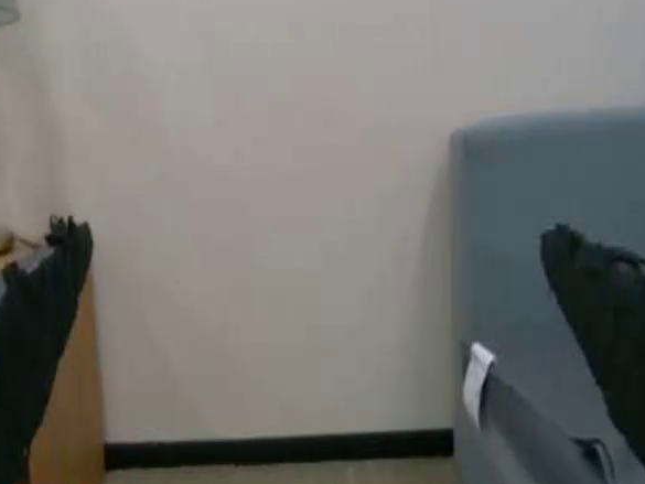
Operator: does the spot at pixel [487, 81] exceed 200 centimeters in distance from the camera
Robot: No.
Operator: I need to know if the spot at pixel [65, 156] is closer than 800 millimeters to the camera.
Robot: No.
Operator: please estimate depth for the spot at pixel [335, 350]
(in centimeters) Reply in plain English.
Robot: The spot at pixel [335, 350] sits 124.2 centimeters from the camera.
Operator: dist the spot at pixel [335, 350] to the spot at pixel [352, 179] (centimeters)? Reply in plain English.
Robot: The distance from the spot at pixel [335, 350] to the spot at pixel [352, 179] is 29.6 centimeters.
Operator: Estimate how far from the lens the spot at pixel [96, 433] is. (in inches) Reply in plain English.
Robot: The camera sees the spot at pixel [96, 433] at a depth of 46.2 inches.
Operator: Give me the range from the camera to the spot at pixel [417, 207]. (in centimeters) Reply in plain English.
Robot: The camera is separated from the spot at pixel [417, 207] by 121.5 centimeters.
